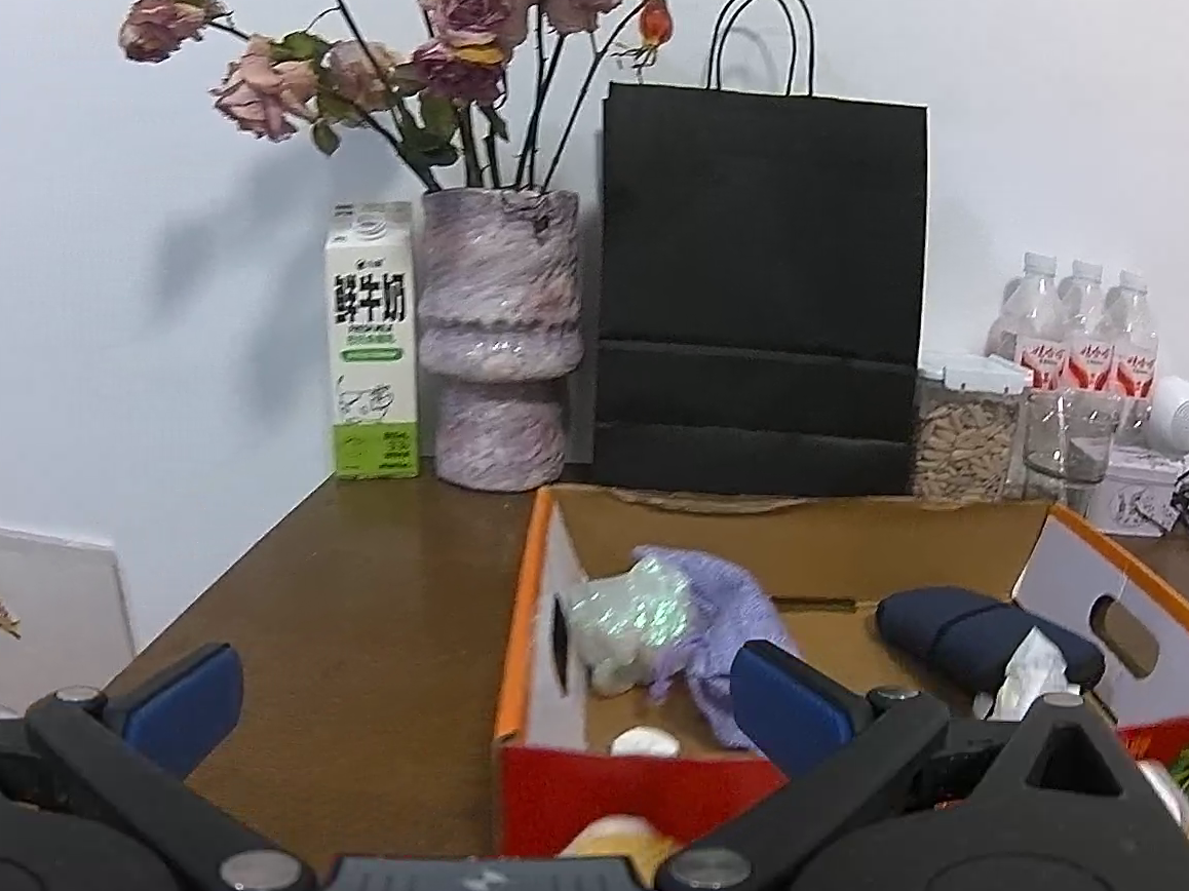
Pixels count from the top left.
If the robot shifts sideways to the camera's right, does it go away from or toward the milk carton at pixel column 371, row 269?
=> away from
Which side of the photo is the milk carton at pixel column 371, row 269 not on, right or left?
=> right
